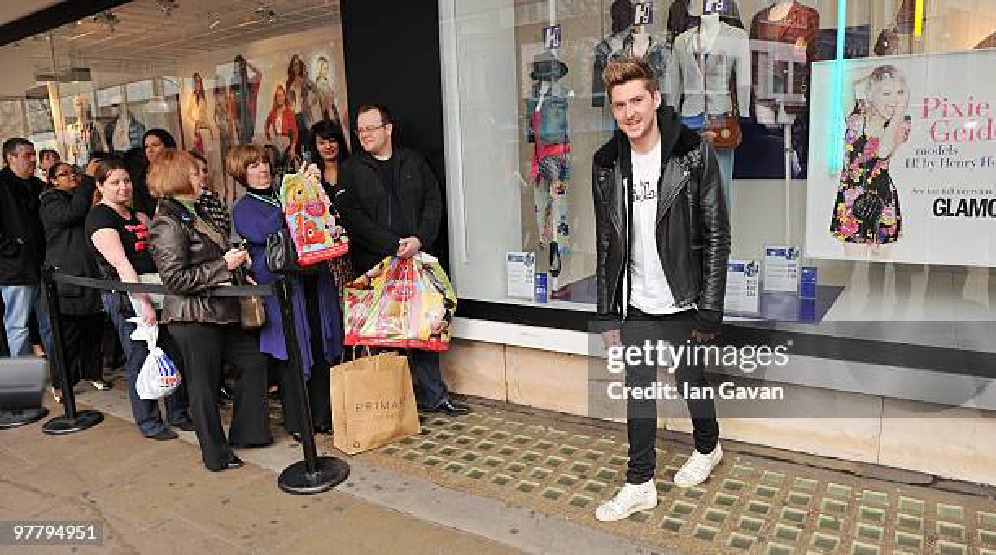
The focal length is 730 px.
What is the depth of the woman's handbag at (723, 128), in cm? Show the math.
Edge pixels: (704, 131), (742, 131)
True span: about 21.1 cm
Span in the image = 742 - 704 = 38 px
Distance from the camera = focal length * true span / span in the image = 730 * 21.1 / 38 = 405.3 cm
